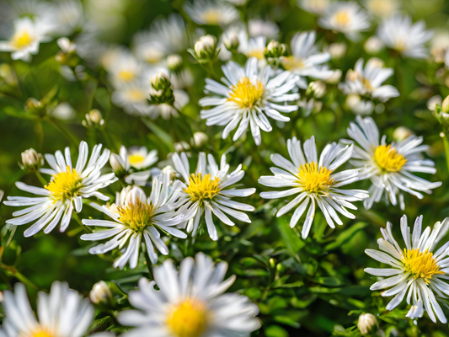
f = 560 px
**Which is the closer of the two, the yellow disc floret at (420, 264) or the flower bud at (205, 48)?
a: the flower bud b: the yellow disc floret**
b

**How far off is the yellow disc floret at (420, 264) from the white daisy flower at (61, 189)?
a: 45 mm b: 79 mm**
b

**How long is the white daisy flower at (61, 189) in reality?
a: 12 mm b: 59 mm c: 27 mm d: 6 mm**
c

